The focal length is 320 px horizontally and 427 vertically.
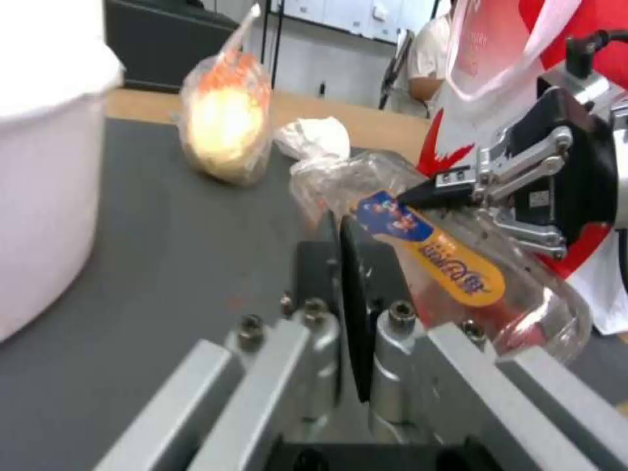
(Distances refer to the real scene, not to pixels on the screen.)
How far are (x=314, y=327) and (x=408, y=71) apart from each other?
2.097 metres

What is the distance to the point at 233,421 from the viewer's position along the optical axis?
0.064 metres

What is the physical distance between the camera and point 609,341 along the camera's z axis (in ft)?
0.881

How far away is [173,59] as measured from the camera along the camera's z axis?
1.586 feet

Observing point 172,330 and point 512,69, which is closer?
point 172,330

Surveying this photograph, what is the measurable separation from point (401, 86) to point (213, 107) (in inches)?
76.66

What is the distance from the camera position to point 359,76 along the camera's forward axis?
9.861 ft

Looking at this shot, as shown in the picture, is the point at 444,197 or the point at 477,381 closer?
the point at 477,381

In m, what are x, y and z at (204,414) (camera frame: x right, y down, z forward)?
(-0.024, 0.031, 0.072)

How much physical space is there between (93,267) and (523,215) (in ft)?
0.904

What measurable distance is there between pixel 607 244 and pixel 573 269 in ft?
0.102

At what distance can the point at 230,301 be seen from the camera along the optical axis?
7.99 inches

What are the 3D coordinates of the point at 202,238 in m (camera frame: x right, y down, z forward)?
(-0.084, 0.003, 0.245)

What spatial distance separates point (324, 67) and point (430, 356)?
299.6cm

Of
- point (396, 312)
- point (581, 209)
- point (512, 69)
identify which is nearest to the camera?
point (396, 312)

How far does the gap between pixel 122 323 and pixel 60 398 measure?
0.132ft

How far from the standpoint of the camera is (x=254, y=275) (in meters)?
0.227

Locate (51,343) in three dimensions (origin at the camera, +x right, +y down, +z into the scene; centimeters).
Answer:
(-12.6, 4.0, 15.3)

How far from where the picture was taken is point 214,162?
30.6 centimetres

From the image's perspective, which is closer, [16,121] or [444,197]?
[16,121]

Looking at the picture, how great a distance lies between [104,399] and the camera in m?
0.139

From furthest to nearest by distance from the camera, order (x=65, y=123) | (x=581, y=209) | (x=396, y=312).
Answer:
(x=581, y=209), (x=65, y=123), (x=396, y=312)

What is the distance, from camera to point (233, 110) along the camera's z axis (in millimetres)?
312
